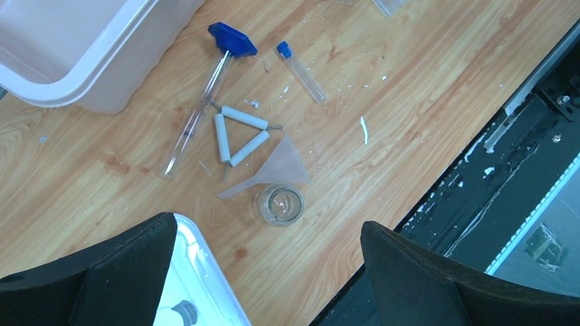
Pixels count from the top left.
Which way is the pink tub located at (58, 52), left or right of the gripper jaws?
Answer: left
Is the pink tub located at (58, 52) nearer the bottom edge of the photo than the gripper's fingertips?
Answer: no
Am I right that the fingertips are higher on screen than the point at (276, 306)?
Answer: yes
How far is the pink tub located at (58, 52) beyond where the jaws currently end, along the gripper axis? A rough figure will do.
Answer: 0.24 m
